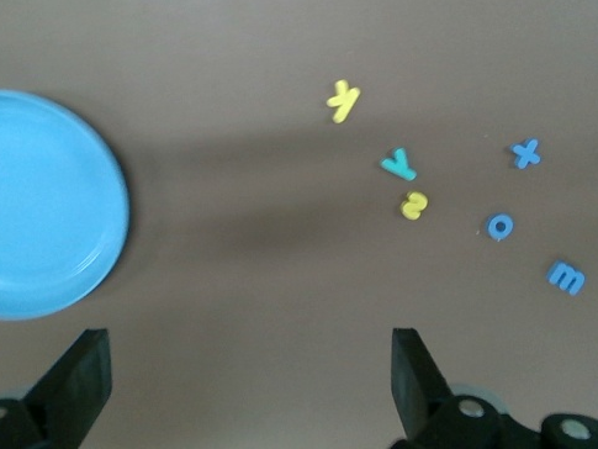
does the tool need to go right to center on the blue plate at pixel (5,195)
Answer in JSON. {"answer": false}
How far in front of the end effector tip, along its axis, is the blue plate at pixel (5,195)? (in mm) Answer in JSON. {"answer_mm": 246}
